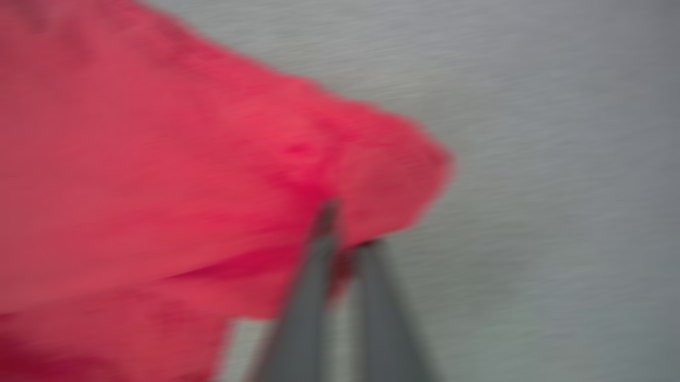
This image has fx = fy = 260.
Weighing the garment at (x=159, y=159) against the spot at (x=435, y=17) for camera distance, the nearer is the garment at (x=159, y=159).
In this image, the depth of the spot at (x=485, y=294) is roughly 17.0 centimeters.
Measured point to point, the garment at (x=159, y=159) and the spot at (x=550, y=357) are 29.3 centimeters apart.
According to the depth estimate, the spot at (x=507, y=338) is 17.1 centimeters from the camera.
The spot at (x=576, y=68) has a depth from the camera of 18.8 centimeters.
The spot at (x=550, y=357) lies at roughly 17.3 centimeters from the camera.
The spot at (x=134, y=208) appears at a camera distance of 15.3 centimeters.
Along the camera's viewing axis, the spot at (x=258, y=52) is 16.9 centimeters out.
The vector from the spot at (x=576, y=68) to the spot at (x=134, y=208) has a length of 32.3 centimeters.
